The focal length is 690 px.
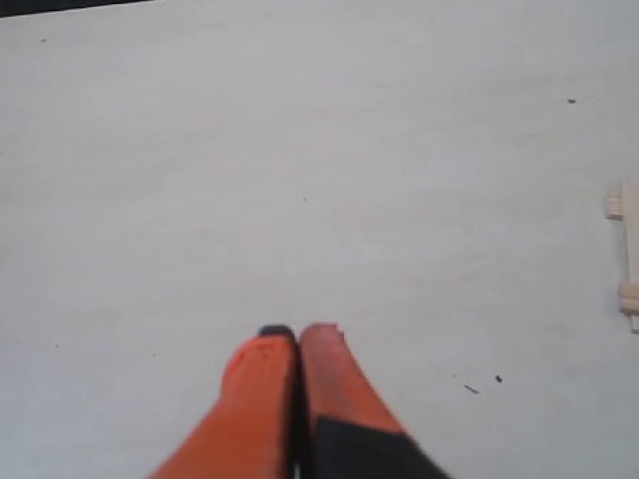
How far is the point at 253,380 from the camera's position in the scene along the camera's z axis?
96mm

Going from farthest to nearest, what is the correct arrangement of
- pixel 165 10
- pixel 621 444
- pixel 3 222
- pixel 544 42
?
1. pixel 165 10
2. pixel 544 42
3. pixel 3 222
4. pixel 621 444

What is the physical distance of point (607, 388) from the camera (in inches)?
16.49

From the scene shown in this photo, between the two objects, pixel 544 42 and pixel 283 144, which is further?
pixel 544 42

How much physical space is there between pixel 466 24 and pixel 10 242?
41.7cm

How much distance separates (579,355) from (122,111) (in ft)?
1.292

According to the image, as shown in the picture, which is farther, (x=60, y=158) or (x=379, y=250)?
(x=60, y=158)

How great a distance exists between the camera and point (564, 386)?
16.59 inches

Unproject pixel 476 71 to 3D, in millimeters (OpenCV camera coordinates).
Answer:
(130, -139, 569)

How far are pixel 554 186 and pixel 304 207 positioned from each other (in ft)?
0.590

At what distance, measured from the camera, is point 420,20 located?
1.998 feet

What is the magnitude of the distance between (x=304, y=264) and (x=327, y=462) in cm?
39.9

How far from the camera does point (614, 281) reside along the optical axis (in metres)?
0.457

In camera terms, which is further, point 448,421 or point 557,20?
point 557,20

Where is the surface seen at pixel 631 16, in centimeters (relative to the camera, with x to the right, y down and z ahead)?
(26.6, -19.2, 59.3)

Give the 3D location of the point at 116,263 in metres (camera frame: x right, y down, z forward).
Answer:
(-0.144, 0.017, 0.487)

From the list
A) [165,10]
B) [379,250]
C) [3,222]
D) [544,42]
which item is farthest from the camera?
[165,10]

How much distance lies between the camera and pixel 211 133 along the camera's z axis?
55.0 centimetres

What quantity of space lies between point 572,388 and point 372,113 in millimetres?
252

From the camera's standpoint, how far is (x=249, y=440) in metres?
0.081

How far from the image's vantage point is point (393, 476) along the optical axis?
75 millimetres

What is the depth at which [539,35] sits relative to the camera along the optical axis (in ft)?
1.927

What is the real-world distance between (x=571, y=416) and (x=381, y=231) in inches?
6.50
